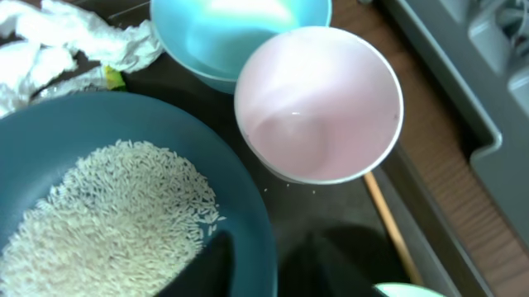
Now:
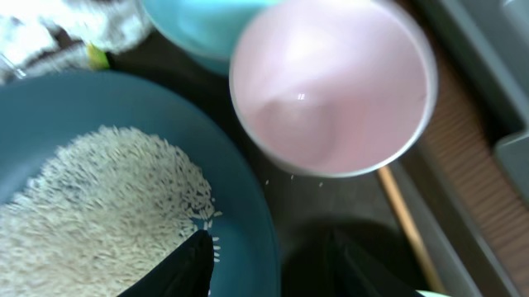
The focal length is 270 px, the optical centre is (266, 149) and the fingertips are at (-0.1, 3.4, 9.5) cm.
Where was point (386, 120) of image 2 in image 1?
[365, 136]
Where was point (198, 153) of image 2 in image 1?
[204, 163]
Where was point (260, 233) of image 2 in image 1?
[259, 233]
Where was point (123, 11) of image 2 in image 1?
[138, 38]
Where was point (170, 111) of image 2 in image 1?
[178, 126]
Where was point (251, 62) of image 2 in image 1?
[253, 86]
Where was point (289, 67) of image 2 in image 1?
[285, 89]
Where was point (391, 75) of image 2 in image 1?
[369, 99]
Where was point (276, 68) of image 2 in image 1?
[274, 89]
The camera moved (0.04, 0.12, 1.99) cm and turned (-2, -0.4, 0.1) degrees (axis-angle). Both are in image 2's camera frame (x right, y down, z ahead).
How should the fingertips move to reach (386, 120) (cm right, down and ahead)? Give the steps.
Same point in image 1: (365, 136)
Lens distortion: small
With the camera's turn undone = (365, 136) rotated by (2, 0.4, -0.1) degrees = (367, 126)
Disparity in x = 367 - 386 = -19 px
Pixels from centre = 367 - 266 = 101 px
Depth = (focal length · move right - pixels from centre · move ahead) / disparity = (270 · 0.04 - 101 · 1.99) / (-19) = (10.8 - 200.99) / (-19) = -190.19 / (-19) = 10.0 cm
Right of the camera = (x - centre x) · depth / focal length = (386 - 266) · 10.0 / 270 = 4.4 cm
Down from the camera = (y - centre y) · depth / focal length = (120 - 149) · 10.0 / 270 = -1.1 cm
Offset = (right, down, depth) - fingertips = (4.4, -1.1, 10.0) - (-0.1, 3.4, 9.5) = (4.5, -4.5, 0.5) cm
Between the fingers? no
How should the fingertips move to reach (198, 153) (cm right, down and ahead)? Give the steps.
Same point in image 1: (204, 163)
Lens distortion: small
With the camera's turn undone = (204, 163) rotated by (2, 0.4, -0.1) degrees = (206, 154)
Disparity in x = 206 - 198 = 8 px, too small to triangulate
Depth ≈ 15.6 cm
Right of the camera = (x - centre x) · depth / focal length = (198 - 266) · 15.6 / 270 = -3.9 cm
Down from the camera = (y - centre y) · depth / focal length = (153 - 149) · 15.6 / 270 = 0.2 cm
Offset = (right, down, depth) - fingertips = (-3.9, 0.2, 15.6) - (-0.1, 3.4, 9.5) = (-3.8, -3.2, 6.1) cm
Between the fingers? no
